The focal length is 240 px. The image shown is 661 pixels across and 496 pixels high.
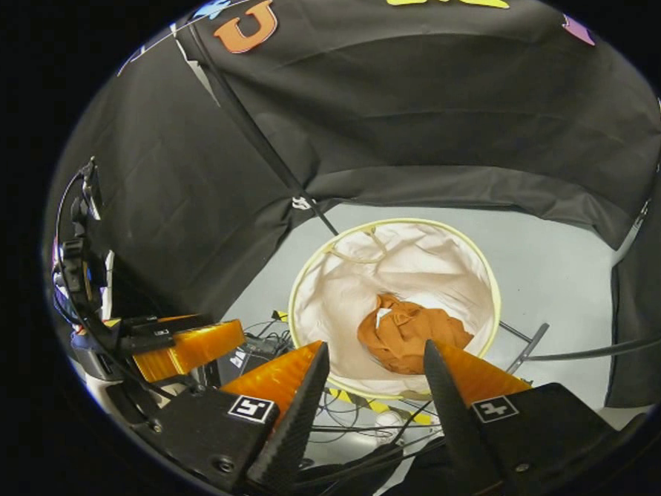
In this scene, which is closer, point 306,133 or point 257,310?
point 306,133

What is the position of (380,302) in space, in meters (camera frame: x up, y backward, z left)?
(-0.171, -0.625, -0.134)

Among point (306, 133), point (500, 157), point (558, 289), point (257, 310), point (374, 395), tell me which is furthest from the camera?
point (257, 310)

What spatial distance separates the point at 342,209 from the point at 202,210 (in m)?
0.76

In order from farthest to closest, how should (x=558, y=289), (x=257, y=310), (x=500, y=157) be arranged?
1. (x=257, y=310)
2. (x=500, y=157)
3. (x=558, y=289)

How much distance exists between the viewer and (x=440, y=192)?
990 millimetres

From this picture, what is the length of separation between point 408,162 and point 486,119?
0.43m

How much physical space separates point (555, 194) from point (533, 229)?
221mm

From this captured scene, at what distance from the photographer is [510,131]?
0.56 m

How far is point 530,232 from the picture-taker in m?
0.75

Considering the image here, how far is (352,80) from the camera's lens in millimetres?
605

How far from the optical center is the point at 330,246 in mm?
559

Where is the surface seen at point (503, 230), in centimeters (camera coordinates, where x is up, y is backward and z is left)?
(9.5, -82.0, -73.7)

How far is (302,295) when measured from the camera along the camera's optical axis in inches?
20.34

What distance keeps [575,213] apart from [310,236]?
1.36 m

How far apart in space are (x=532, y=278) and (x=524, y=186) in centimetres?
47.1

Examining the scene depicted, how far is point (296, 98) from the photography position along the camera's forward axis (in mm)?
746

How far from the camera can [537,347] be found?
50.4 cm

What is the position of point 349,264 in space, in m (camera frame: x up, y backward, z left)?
(-0.048, -0.597, -0.048)

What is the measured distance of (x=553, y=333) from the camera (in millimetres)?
494

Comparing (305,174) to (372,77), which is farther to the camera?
(305,174)

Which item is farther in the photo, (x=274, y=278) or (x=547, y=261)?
(x=274, y=278)

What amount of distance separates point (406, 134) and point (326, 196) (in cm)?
62.0
